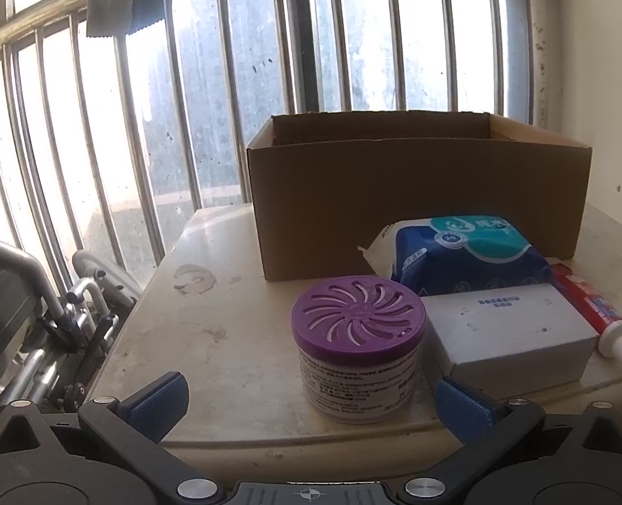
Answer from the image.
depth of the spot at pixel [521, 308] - 9.3 in
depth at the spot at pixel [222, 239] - 19.7 in
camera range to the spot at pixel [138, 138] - 46.5 in
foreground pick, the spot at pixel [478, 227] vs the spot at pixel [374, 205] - the spot at pixel [478, 227]
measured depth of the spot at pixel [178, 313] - 13.6 in
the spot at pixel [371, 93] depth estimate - 48.0 in
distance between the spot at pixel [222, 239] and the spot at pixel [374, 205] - 9.4 in
